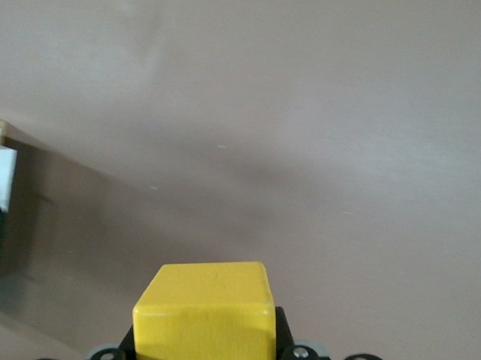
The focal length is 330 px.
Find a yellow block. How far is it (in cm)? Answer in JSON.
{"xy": [204, 322], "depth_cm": 11.4}
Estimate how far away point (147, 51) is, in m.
0.524
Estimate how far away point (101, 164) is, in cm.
57.4
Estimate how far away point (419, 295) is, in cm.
47.2
